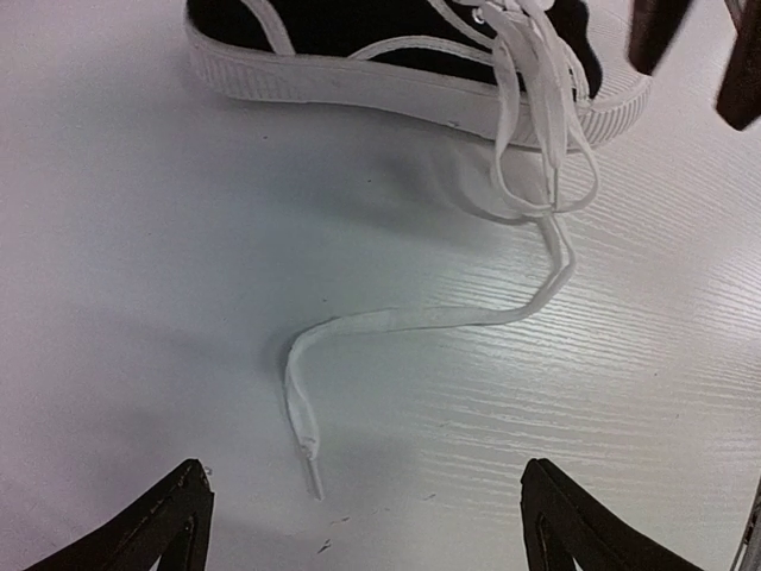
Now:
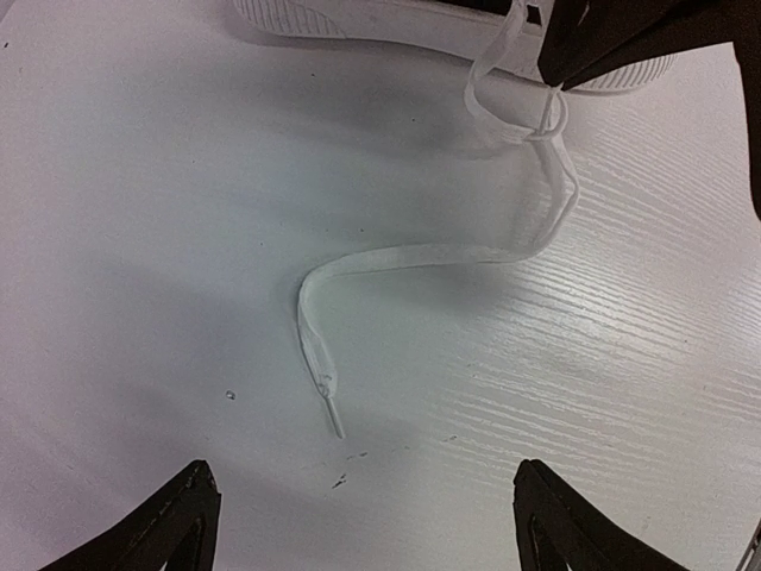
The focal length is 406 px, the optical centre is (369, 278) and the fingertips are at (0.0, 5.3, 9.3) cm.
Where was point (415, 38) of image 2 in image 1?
[381, 103]
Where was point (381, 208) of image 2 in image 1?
[360, 273]
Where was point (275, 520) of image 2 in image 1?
out of view
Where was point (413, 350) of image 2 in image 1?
[392, 411]
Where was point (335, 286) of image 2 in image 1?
[322, 348]
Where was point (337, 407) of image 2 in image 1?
[318, 469]
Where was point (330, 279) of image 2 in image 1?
[320, 341]
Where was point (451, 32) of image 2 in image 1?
[418, 97]
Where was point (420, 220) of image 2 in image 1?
[402, 284]
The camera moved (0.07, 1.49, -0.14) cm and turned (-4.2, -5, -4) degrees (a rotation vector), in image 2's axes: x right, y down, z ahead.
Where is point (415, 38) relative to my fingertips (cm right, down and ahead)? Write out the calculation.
In image 1: (381, 103)
Lens distortion: too large to triangulate
Estimated depth ≈ 16.3 cm
Right of the camera ≈ 2.1 cm
Down from the camera ≈ -11.0 cm
Offset = (right, down, depth) − fingertips = (2.1, -11.0, 16.3) − (0.0, 5.3, 9.3) = (2.1, -16.3, 7.0) cm
Would closing now pinch that exact spot? no
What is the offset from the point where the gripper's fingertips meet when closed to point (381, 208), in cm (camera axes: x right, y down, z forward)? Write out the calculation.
In image 1: (360, 273)
Lens distortion: small
Corrected for the turn = (360, 273) rotated by (4.2, 5, 4) degrees = (397, 244)
Disparity in y = 244 − 208 = 36 px
Pixels from centre = 244 − 278 = -34 px
Depth = (focal length × move down − pixels from centre × move ahead) ÷ disparity = (406 × 1.49 − (-34) × (-0.14)) ÷ 36 = (604.94 − 4.76) ÷ 36 = 600.18 ÷ 36 = 16.7 cm
Right of the camera = (x − centre x) × depth ÷ focal length = (381 − 369) × 16.7 ÷ 406 = 0.5 cm
Down from the camera = (y − centre y) × depth ÷ focal length = (208 − 278) × 16.7 ÷ 406 = -2.9 cm
Offset = (right, down, depth) − fingertips = (0.5, -2.9, 16.7) − (0.0, 5.3, 9.3) = (0.5, -8.2, 7.4) cm
Would closing now pinch that exact spot? no
